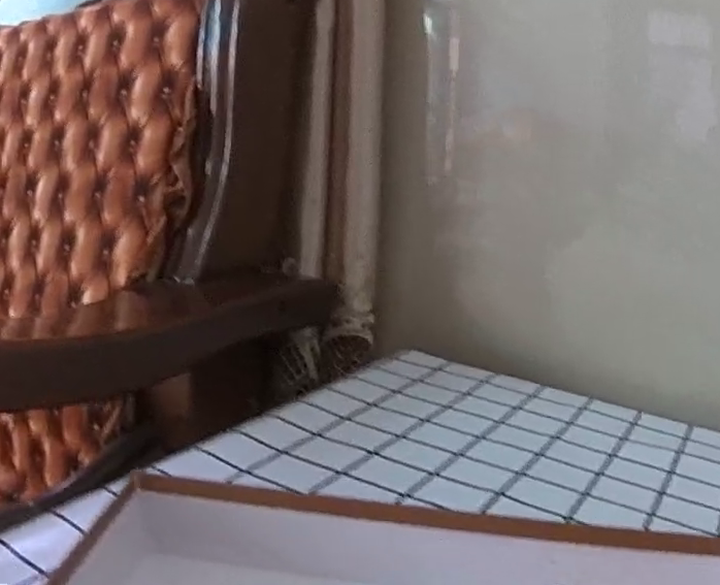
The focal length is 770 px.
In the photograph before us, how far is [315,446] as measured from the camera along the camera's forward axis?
0.518m

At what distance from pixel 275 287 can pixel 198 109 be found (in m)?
0.175

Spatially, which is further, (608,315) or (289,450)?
(608,315)

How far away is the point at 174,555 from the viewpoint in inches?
13.87

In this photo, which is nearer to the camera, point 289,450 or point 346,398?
point 289,450

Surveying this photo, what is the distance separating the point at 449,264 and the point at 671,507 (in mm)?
363

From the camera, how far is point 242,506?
35.1 centimetres

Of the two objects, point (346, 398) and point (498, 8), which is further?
point (498, 8)

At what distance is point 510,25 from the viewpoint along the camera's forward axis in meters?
0.700

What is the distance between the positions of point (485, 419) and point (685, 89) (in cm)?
34.2

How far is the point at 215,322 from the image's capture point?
23.40 inches

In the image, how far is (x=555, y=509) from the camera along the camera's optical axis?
45.4 centimetres

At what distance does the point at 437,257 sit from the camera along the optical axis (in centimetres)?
77.3

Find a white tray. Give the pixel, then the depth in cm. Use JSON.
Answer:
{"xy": [383, 584], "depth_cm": 34.9}

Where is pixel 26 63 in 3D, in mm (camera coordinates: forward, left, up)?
(784, 365, 269)

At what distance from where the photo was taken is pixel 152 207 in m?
0.661

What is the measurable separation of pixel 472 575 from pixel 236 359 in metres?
0.371

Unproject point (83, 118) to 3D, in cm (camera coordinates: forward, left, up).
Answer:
(71.9, 26.9, 18.0)
